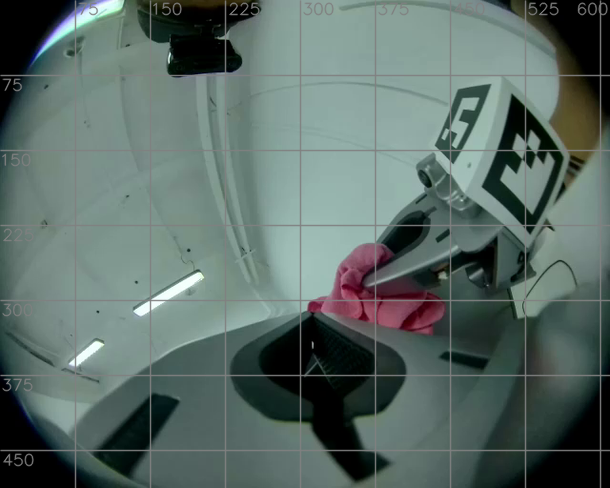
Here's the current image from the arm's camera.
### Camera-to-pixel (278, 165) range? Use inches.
45.9

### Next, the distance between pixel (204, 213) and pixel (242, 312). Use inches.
76.9

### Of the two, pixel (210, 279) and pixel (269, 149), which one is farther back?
pixel (210, 279)

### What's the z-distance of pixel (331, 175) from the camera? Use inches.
34.0

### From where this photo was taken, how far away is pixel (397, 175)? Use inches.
23.3

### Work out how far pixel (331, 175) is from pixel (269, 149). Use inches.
27.8

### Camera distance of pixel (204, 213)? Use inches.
70.9

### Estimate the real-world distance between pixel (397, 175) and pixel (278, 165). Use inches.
38.1

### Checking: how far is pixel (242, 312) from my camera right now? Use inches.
99.2

